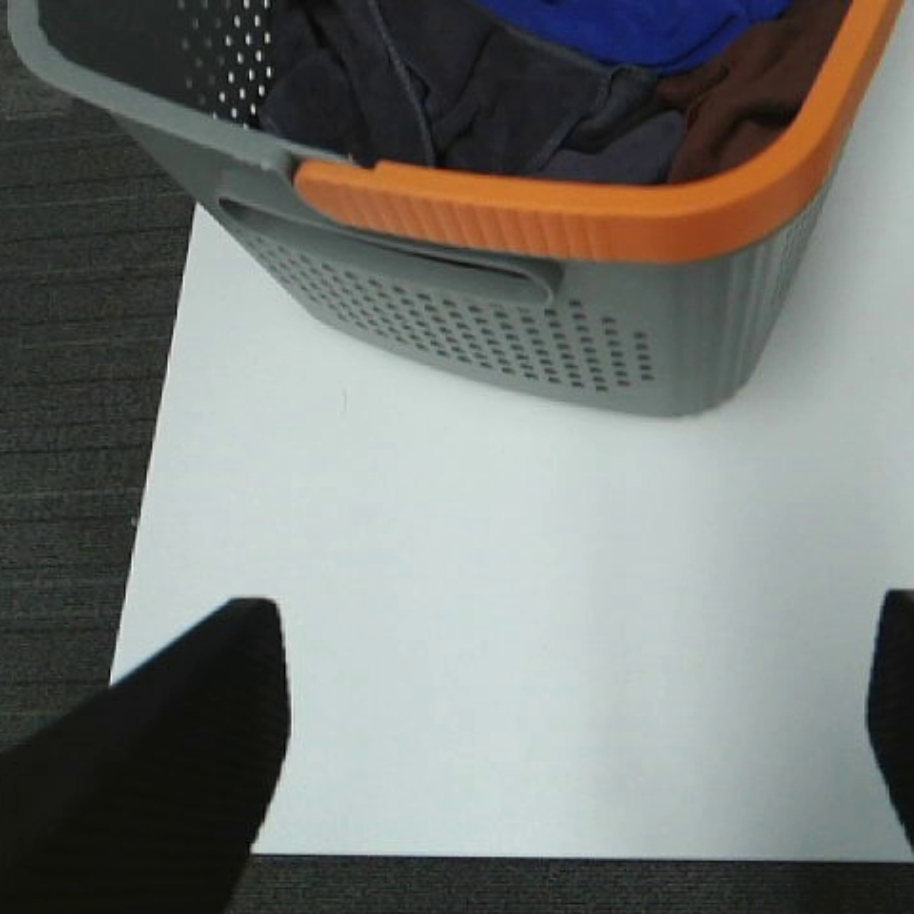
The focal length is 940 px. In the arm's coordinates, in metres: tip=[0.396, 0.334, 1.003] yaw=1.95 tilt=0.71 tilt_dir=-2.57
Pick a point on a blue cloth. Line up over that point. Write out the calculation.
Blue cloth: at (667, 37)
Going straight down, the gripper lands at: (671, 714)
Error right in the image: about 0.007 m
Error up in the image: about 0.307 m
Image right, in the arm's axes = (cos(yaw), sin(yaw)) = (cos(1.95), sin(1.95)) = (-0.370, 0.929)
Image up, in the arm's axes = (-sin(yaw), cos(yaw)) = (-0.929, -0.370)
Move = error right * image right + error up * image up = 0.007 * (-0.370, 0.929) + 0.307 * (-0.929, -0.370) = (-0.288, -0.107) m
Goal = tip + move = (0.396, 0.334) + (-0.288, -0.107) = (0.108, 0.227) m
Distance to move = sqrt((-0.288)^2 + (-0.107)^2) = 0.307 m
Lined up already (within 0.02 m)? 0.307 >= 0.02, so no
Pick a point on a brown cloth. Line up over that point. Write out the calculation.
Brown cloth: at (743, 96)
Going straight down, the gripper lands at: (671, 714)
Error right in the image: about 0.038 m
Error up in the image: about 0.229 m
Image right, in the arm's axes = (cos(yaw), sin(yaw)) = (cos(1.95), sin(1.95)) = (-0.370, 0.929)
Image up, in the arm's axes = (-sin(yaw), cos(yaw)) = (-0.929, -0.370)
Move = error right * image right + error up * image up = 0.038 * (-0.370, 0.929) + 0.229 * (-0.929, -0.370) = (-0.227, -0.049) m
Goal = tip + move = (0.396, 0.334) + (-0.227, -0.049) = (0.169, 0.285) m
Distance to move = sqrt((-0.227)^2 + (-0.049)^2) = 0.232 m
Lined up already (within 0.02 m)? 0.232 >= 0.02, so no
